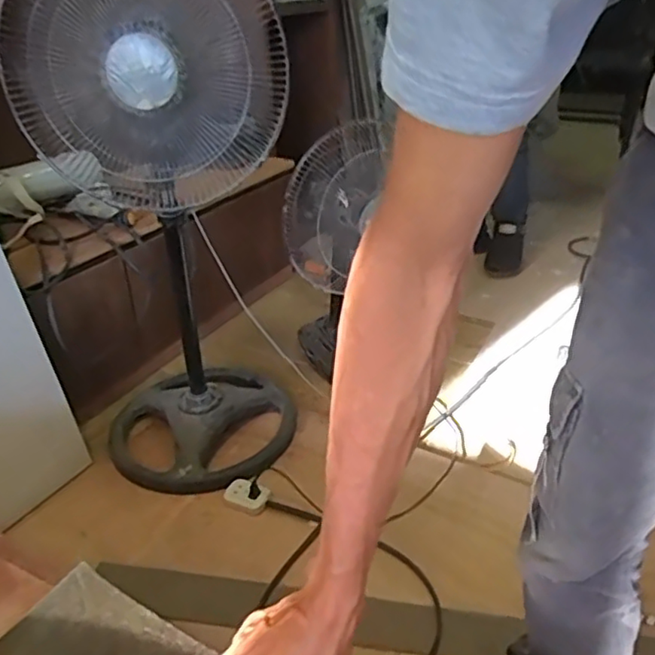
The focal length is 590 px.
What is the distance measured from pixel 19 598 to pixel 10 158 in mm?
1189

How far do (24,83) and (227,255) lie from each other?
3.318 ft

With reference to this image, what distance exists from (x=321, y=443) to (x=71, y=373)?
55.8cm

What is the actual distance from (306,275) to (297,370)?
33.6cm

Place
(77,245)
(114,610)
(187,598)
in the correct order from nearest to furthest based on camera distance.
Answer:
(114,610)
(187,598)
(77,245)

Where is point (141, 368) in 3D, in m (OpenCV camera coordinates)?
(-0.491, 0.109, 1.575)

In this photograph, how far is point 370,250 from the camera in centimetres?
36.3

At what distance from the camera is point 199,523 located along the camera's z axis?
3.752 ft

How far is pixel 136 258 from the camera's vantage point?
139.2 cm

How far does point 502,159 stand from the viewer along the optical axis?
0.291m

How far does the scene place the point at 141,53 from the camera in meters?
0.846

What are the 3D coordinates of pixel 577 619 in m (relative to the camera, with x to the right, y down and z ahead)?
(0.267, 0.312, 0.637)

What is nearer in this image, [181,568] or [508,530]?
[181,568]

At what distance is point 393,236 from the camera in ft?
1.167

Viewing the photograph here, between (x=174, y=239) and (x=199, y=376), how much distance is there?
0.356m

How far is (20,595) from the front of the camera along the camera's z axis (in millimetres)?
596

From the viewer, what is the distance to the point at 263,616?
447mm

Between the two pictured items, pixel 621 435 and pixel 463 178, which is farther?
pixel 621 435

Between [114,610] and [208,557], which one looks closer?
[114,610]

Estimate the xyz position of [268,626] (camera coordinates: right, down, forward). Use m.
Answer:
(-0.043, 0.218, 0.435)

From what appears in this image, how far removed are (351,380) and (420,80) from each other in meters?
0.187

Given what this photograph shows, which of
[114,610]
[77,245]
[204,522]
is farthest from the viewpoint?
[77,245]

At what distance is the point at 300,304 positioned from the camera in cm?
204.8
